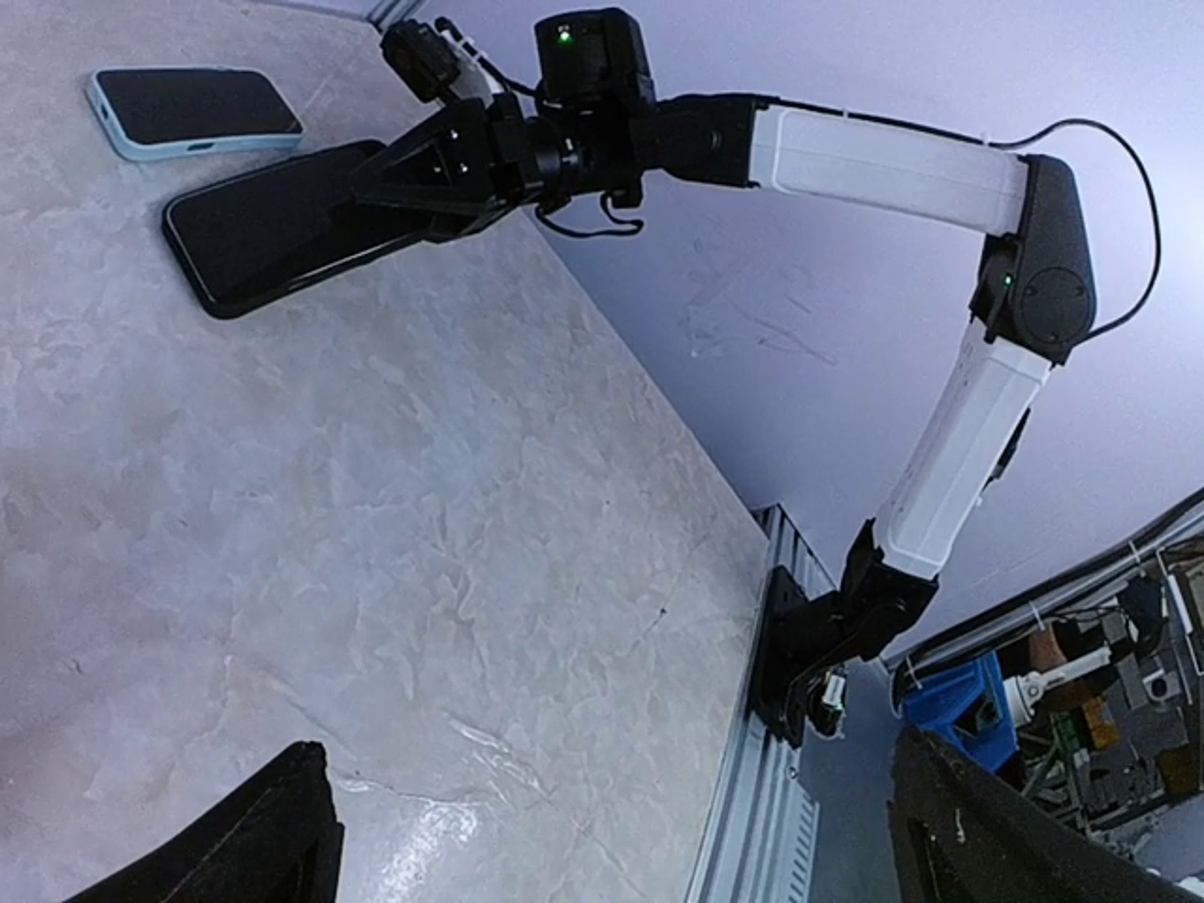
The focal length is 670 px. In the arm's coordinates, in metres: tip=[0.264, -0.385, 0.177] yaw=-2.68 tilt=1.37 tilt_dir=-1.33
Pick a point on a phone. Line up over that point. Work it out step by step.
Phone: pixel (160, 113)
Spot straight below the gripper: (244, 858)
Error right in the image: about -0.207 m
Error up in the image: about 0.305 m
Image right, in the arm's axes = (cos(yaw), sin(yaw)) = (cos(-2.68), sin(-2.68)) = (-0.895, -0.445)
Image up, in the arm's axes = (-sin(yaw), cos(yaw)) = (0.445, -0.895)
Move = error right * image right + error up * image up = -0.207 * (-0.895, -0.445) + 0.305 * (0.445, -0.895) = (0.321, -0.181) m
Goal = tip + move = (0.264, -0.385) + (0.321, -0.181) = (0.585, -0.566) m
Length of the move = sqrt(0.321^2 + (-0.181)^2) = 0.369 m
Lined up to begin with (within 0.02 m)? 0.369 >= 0.02, so no
